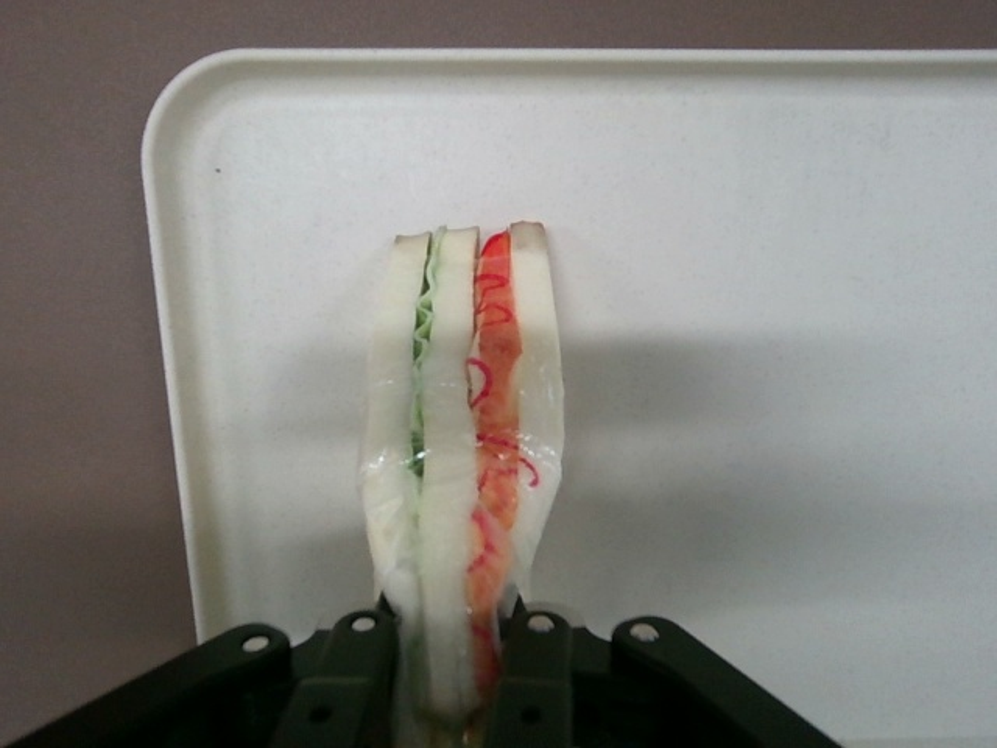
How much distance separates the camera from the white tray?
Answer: 7.9 inches.
